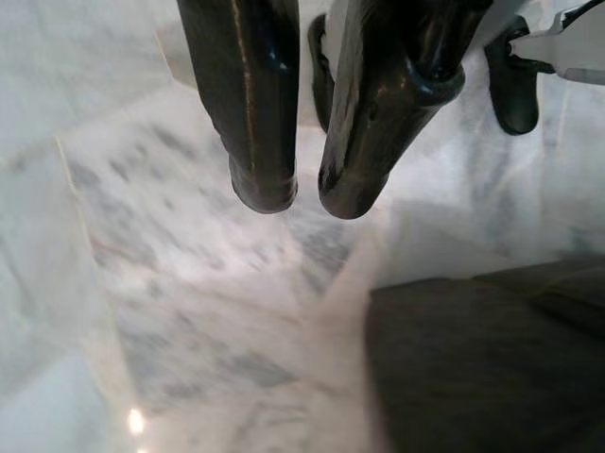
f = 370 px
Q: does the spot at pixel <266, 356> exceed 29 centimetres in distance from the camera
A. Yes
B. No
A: A.
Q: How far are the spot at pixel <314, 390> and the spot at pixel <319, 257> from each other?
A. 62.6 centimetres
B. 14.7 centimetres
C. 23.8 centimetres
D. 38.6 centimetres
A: C.
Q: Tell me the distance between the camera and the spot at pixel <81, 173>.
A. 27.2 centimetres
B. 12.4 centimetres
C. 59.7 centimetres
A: C.
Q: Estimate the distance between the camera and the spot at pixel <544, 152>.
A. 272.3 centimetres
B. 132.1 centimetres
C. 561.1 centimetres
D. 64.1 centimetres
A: D.
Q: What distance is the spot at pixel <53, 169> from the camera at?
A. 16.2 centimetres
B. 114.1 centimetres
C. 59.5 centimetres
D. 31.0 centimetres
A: C.
